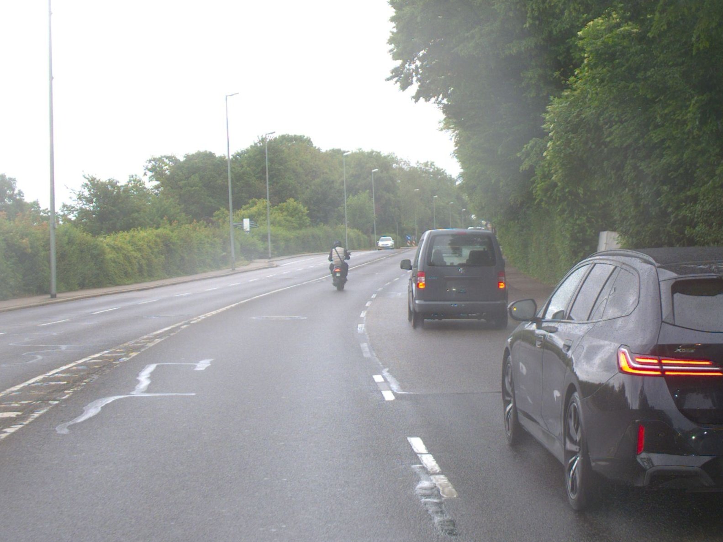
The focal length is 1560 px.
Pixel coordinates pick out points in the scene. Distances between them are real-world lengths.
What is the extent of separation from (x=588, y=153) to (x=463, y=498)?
21.9 meters

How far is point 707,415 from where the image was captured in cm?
746

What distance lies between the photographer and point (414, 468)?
10.7 meters

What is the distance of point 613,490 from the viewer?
753cm

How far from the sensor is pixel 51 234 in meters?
54.6

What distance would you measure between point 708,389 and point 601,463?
629mm

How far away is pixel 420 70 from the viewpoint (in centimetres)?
5107

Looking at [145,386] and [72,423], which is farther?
[145,386]

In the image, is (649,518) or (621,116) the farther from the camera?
(621,116)

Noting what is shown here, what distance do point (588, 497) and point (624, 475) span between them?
205mm

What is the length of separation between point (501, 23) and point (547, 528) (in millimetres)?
38279

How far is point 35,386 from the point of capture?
638 inches

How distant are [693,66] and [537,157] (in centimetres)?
2332

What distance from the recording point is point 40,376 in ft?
56.4

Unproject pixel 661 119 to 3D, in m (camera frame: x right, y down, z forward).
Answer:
(5.10, -2.55, 26.58)

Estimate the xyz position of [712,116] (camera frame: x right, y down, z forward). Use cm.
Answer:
(504, -220, 2246)

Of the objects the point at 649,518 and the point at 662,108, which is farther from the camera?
the point at 662,108

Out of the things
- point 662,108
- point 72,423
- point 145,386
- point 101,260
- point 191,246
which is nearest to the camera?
point 72,423

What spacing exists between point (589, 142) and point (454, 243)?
11.8 ft

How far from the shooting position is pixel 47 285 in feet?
177

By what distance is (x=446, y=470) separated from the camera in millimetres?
10401

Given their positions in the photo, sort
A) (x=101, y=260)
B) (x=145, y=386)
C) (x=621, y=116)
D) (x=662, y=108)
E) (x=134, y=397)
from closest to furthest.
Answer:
(x=134, y=397) < (x=145, y=386) < (x=662, y=108) < (x=621, y=116) < (x=101, y=260)

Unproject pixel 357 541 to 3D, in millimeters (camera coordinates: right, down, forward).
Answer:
(-20, 1366, 7970)
